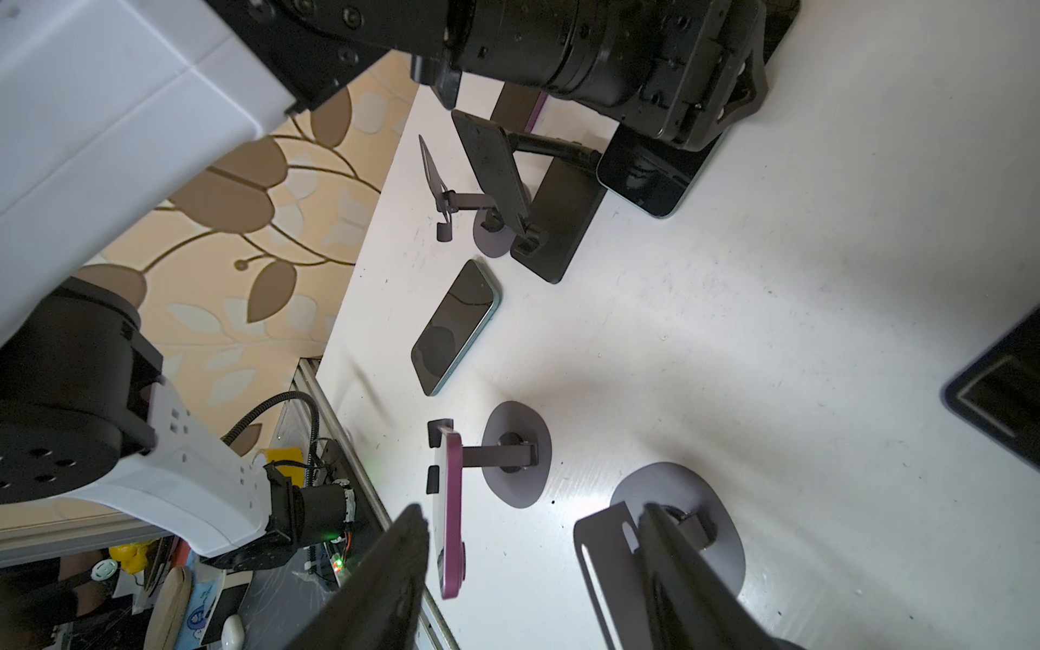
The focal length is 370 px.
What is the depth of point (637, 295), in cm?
28.2
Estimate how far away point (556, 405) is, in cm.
31.2
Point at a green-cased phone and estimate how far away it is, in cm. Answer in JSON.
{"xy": [456, 327], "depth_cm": 40.3}
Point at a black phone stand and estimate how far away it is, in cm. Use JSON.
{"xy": [553, 225], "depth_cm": 33.8}
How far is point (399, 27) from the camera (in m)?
0.152
